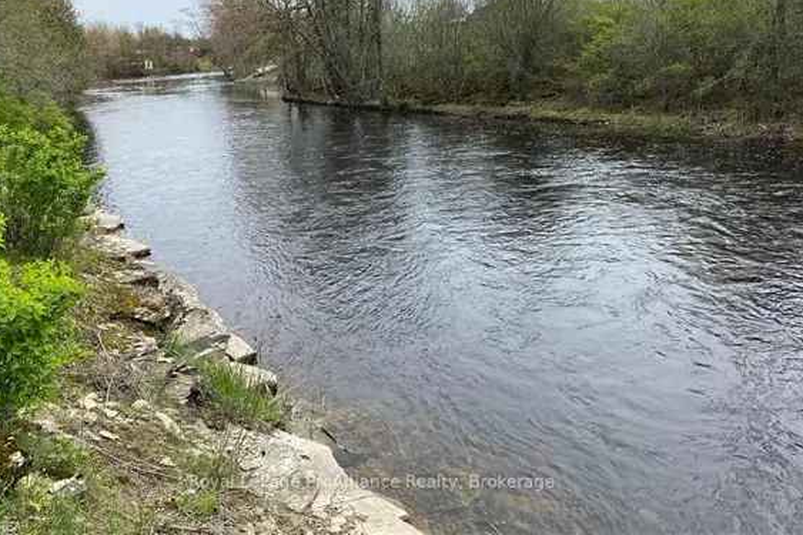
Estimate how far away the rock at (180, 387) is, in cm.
543.8
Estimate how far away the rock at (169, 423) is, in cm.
465.6
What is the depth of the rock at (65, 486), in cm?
328.7
